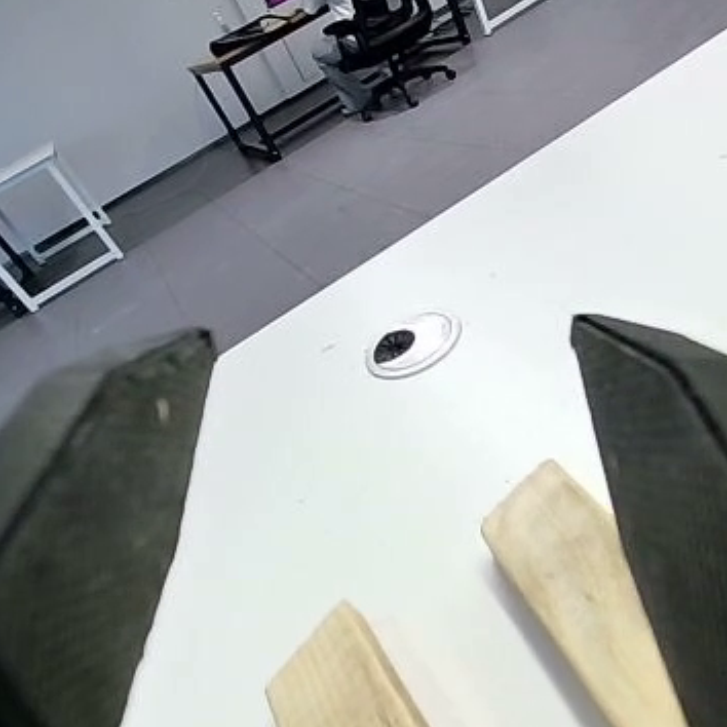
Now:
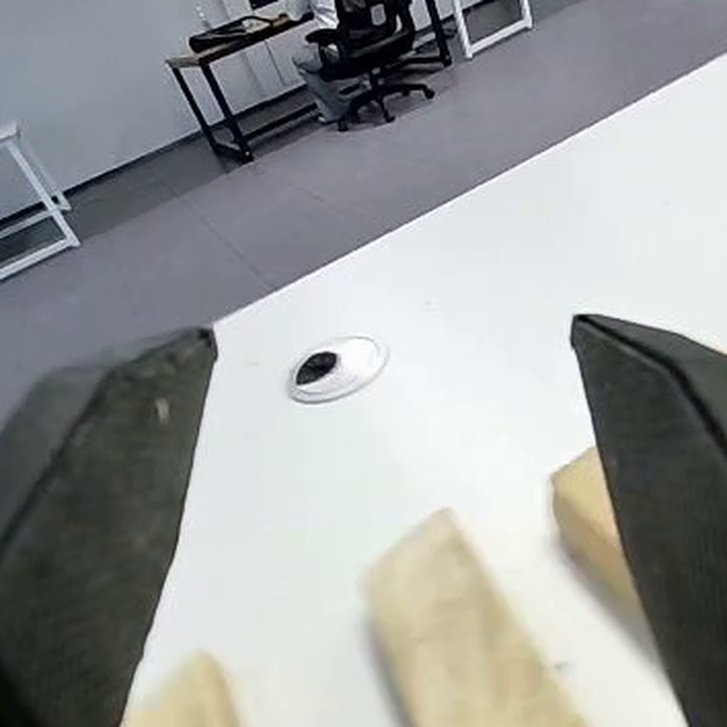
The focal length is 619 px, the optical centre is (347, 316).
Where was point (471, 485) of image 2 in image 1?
[563, 440]
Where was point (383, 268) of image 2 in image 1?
[443, 246]
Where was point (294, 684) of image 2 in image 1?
[422, 626]
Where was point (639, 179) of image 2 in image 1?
[694, 136]
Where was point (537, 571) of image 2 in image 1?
hidden
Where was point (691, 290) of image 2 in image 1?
out of view
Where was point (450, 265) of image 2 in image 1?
[511, 238]
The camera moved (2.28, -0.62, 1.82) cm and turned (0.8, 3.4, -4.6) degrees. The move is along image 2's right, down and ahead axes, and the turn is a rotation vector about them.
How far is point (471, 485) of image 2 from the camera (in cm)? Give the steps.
Match in image 1: (563, 440)
Lens distortion: small
Without the rotation = (563, 440) rotated by (-0.8, -3.4, 4.6) degrees = (512, 462)
Parallax in x = 512 - 471 = 41 px
Pixels from centre = 512 - 347 = 165 px
Depth = (focal length * move right - pixels from centre * move ahead) / parallax = (619 * 2.28 - 165 * 1.82) / 41 = (1411.32 - 300.3) / 41 = 1111.02 / 41 = 27.1 cm
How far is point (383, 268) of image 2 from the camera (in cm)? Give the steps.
Match in image 1: (443, 246)
Lens distortion: small
Without the rotation = (443, 246) rotated by (-0.8, -3.4, 4.6) degrees = (411, 262)
Parallax in x = 411 - 383 = 28 px
Pixels from centre = 411 - 347 = 64 px
Depth = (focal length * move right - pixels from centre * move ahead) / parallax = (619 * 2.28 - 64 * 1.82) / 28 = (1411.32 - 116.48) / 28 = 1294.84 / 28 = 46.2 cm
